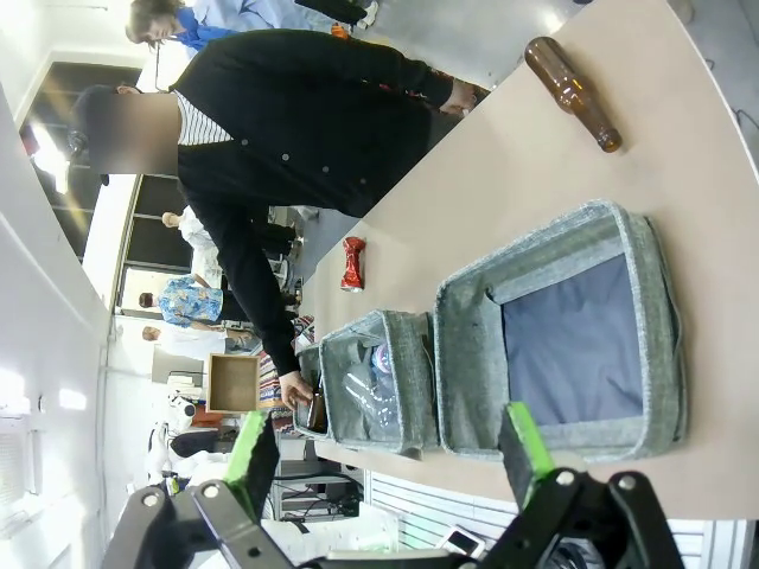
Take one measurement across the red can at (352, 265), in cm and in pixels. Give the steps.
True size ≈ 12.6 cm
Opposite edges: (352, 290), (353, 237)
Size in the image = √((353 − 352)² + (290 − 237)²) = 53 px
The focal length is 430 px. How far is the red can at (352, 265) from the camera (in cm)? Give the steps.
Distance = focal length × true size ÷ size in the image = 430 × 12.6 ÷ 53 = 102.2 cm
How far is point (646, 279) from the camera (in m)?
0.301
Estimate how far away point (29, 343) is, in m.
2.479
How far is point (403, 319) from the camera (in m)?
0.639
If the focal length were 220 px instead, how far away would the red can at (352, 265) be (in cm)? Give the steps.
Distance = focal length × true size ÷ size in the image = 220 × 12.6 ÷ 53 = 52.3 cm
